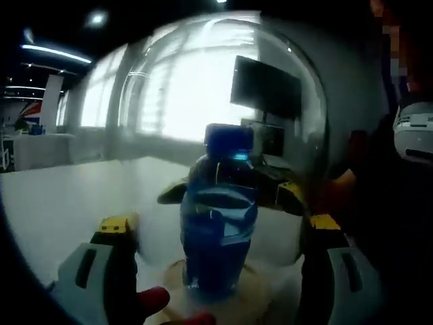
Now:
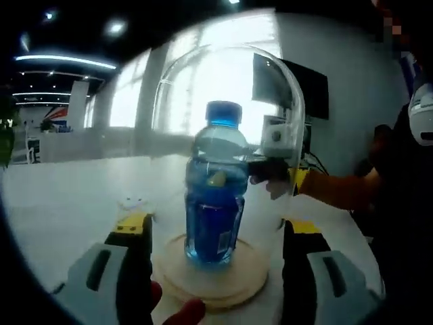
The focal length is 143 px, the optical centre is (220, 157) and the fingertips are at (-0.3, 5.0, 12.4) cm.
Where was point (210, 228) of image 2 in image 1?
[217, 266]
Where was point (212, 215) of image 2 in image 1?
[218, 254]
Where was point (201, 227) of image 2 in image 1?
[207, 265]
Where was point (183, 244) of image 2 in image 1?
[181, 271]
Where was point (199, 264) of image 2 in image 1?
[202, 296]
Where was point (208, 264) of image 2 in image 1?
[211, 295]
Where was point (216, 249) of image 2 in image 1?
[222, 285]
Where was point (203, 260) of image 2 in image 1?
[206, 292]
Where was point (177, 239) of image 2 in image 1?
[175, 264]
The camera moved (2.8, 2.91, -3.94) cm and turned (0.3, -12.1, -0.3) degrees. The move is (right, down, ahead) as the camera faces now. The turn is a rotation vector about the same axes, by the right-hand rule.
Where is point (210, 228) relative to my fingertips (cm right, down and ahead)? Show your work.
Match in image 1: (217, 266)
Lens distortion: too large to triangulate
Depth ≈ 13.6 cm
Right of the camera ≈ -1.0 cm
Down from the camera ≈ 7.4 cm
Offset = (right, down, depth) - fingertips = (-1.0, 7.4, 13.6) - (-0.3, 5.0, 12.4) = (-0.7, 2.4, 1.2) cm
Between the fingers? no
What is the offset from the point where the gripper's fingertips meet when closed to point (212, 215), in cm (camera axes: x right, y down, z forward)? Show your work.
Match in image 1: (218, 254)
Lens distortion: too large to triangulate
Depth ≈ 13.3 cm
Right of the camera ≈ -0.8 cm
Down from the camera ≈ 5.7 cm
Offset = (right, down, depth) - fingertips = (-0.8, 5.7, 13.3) - (-0.3, 5.0, 12.4) = (-0.5, 0.7, 0.9) cm
Between the fingers? maybe
